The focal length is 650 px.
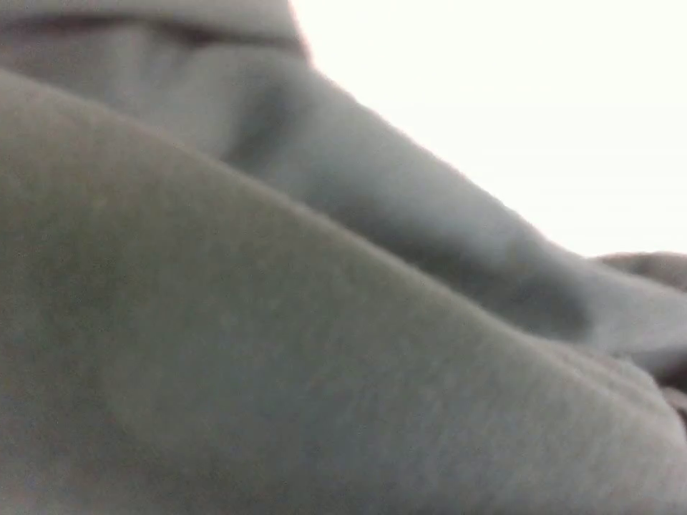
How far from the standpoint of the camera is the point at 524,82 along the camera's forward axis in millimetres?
172

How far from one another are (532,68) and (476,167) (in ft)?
0.099

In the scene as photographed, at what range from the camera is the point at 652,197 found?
185mm

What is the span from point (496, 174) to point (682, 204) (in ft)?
0.200

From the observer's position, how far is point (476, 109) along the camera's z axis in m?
0.171

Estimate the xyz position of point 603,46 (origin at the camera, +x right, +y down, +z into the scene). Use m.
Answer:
(0.071, -0.058, 0.174)

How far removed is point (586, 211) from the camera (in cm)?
18.2

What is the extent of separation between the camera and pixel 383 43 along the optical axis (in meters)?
0.163

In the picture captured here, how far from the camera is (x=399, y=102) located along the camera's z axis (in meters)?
0.166

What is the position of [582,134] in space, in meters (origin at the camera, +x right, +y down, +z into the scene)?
(0.067, -0.034, 0.177)

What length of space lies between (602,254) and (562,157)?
0.031 metres

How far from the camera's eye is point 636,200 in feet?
0.604

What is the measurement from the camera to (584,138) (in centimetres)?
17.8

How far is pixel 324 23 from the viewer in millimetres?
160

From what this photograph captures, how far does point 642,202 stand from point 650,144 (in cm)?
1.6

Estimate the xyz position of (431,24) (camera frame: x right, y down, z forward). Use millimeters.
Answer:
(22, -59, 165)

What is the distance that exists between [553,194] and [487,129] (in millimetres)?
27

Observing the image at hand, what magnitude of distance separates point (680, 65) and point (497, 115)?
2.28 inches
